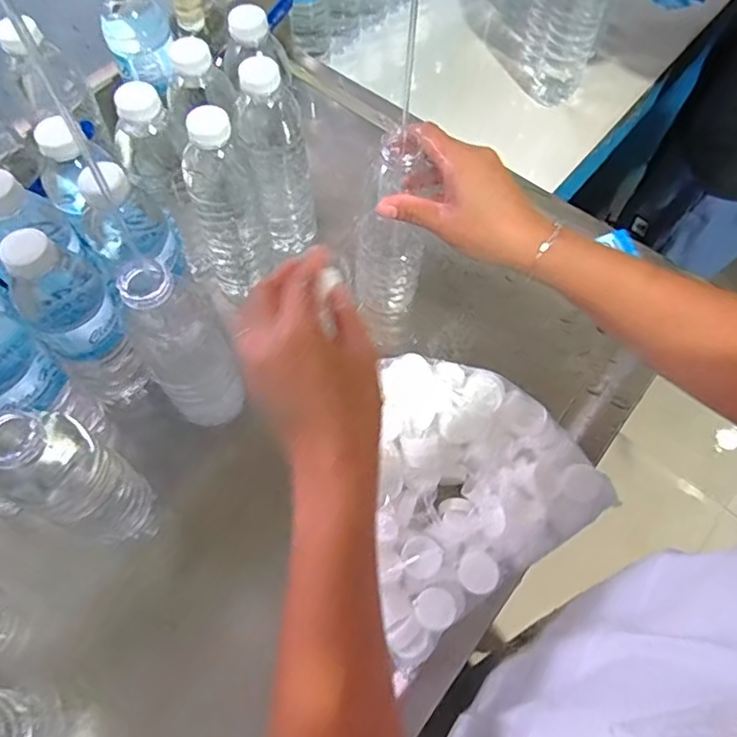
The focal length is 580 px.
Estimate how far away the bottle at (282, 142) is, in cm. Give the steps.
Opposite edges: (259, 52), (289, 255)
True size ≈ 18.8 cm
Apparent size = √((289 - 259)² + (255 - 52)²) = 205 px
Depth = focal length · true size / apparent size = 580 · 18.8 / 205 = 53.2 cm
